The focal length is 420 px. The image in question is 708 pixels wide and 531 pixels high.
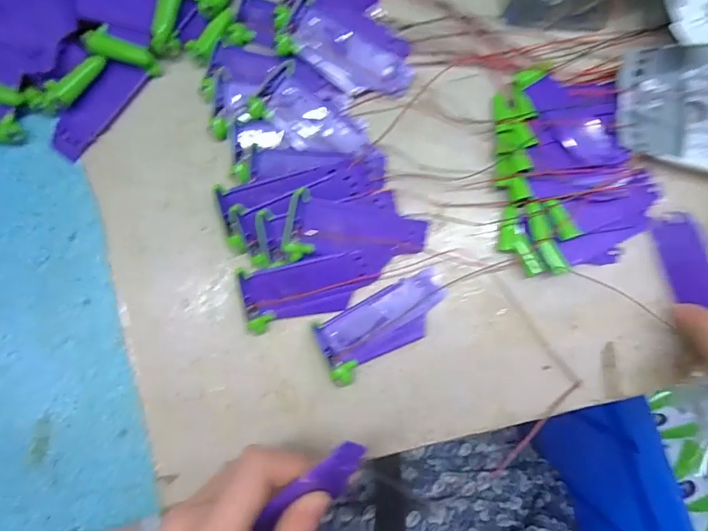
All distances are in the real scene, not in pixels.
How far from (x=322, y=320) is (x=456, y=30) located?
8.70 inches

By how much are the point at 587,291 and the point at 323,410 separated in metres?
0.189

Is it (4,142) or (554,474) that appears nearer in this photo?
(4,142)

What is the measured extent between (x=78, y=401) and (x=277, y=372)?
125mm

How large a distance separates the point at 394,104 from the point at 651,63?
0.566ft

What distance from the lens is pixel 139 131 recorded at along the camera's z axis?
27.9cm

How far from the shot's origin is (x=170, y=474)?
0.264 meters

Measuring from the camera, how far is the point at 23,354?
0.876 ft

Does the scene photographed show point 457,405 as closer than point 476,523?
Yes

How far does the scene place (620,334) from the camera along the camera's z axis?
0.908 feet

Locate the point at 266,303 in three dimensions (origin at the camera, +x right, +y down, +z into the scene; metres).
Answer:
(-0.055, 0.024, 0.267)

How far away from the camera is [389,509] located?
340 millimetres

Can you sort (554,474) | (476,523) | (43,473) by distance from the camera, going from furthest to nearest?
(554,474) → (476,523) → (43,473)

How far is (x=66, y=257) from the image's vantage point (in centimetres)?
27.7

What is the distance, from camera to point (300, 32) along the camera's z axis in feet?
0.911

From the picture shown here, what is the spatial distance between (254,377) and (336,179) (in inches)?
5.43

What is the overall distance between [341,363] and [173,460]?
0.121 m

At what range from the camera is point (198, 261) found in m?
0.277

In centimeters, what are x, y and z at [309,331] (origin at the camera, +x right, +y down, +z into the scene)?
(-2.9, 4.2, 27.2)

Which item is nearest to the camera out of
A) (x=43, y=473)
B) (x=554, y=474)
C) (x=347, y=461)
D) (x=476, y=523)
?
(x=347, y=461)

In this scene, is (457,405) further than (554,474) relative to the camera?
No

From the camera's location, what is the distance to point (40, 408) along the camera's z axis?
263 mm

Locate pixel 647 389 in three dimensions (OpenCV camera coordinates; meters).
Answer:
(0.184, 0.078, 0.269)
